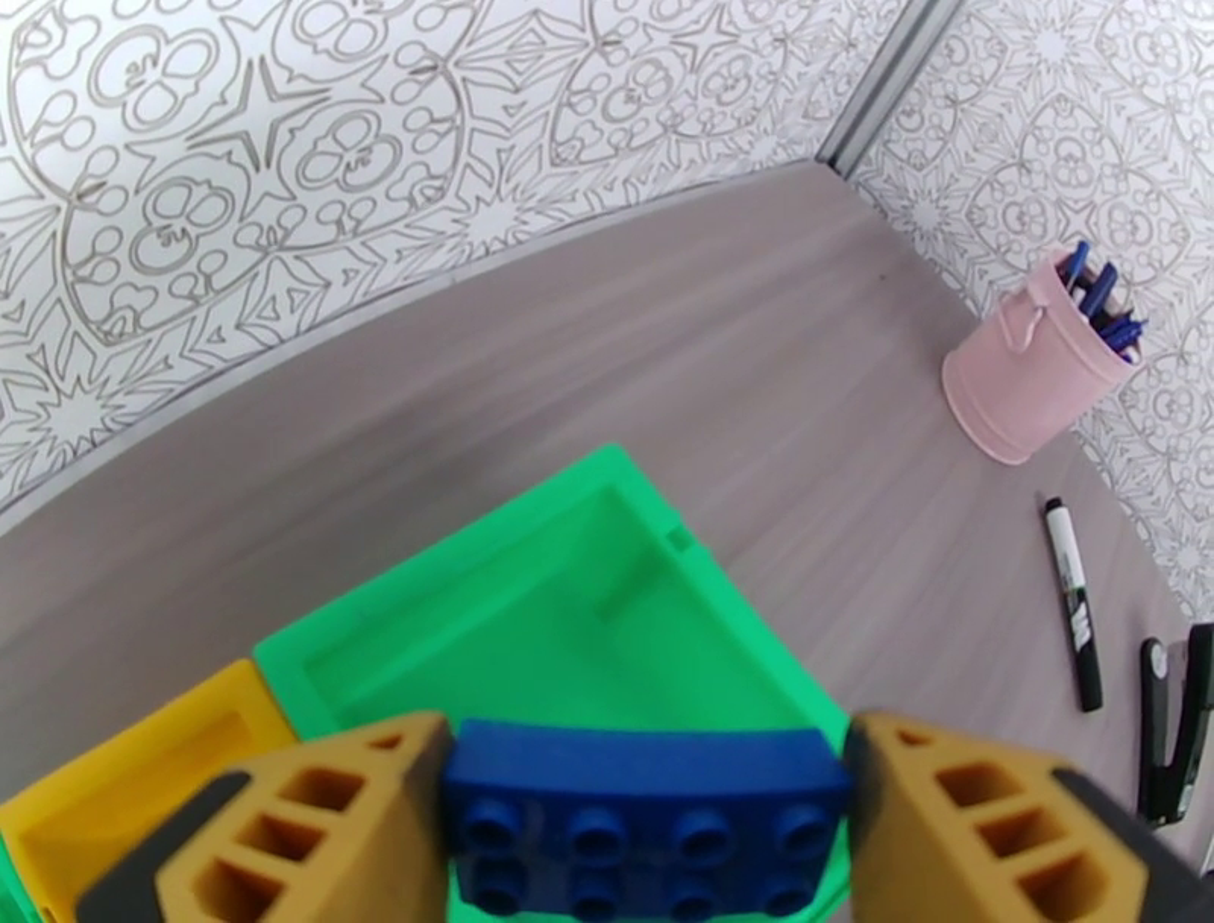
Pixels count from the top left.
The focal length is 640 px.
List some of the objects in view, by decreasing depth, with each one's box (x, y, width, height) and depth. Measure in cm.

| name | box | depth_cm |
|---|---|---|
| blue pen | [1079, 263, 39, 56] | 31.0 |
| pink metal bucket | [942, 252, 193, 213] | 30.7 |
| blue pen | [1105, 325, 36, 27] | 29.4 |
| green plastic bin | [255, 446, 593, 305] | 23.4 |

